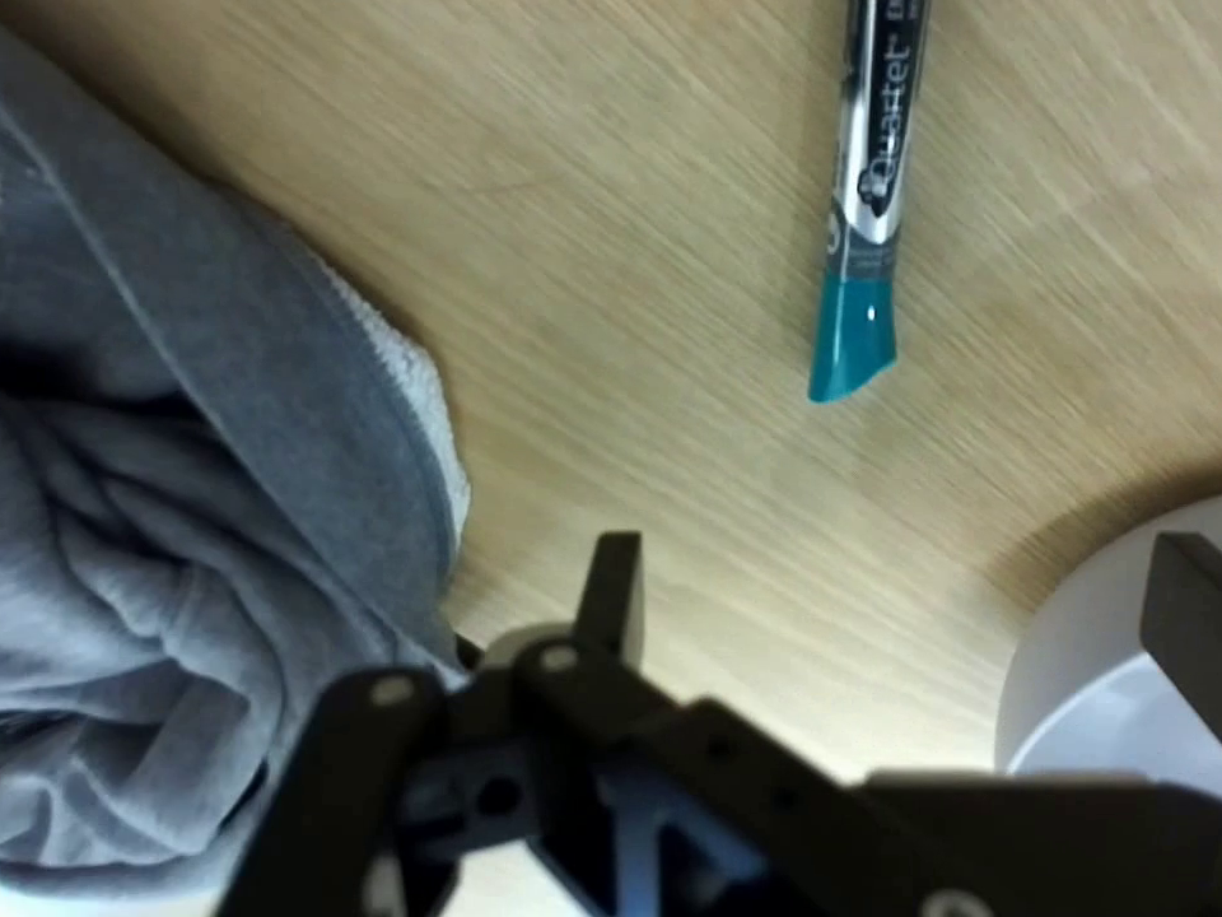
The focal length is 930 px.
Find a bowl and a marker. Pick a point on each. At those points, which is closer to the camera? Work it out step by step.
Bowl: pixel (1072, 623), depth ≈ 24.8 cm
Marker: pixel (872, 190), depth ≈ 19.8 cm
Compare the depths: 19.8 < 24.8
Answer: marker
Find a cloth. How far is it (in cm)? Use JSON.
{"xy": [148, 510], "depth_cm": 22.1}
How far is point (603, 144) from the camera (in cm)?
20.9
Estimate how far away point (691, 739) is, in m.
0.093
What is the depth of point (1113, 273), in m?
0.225
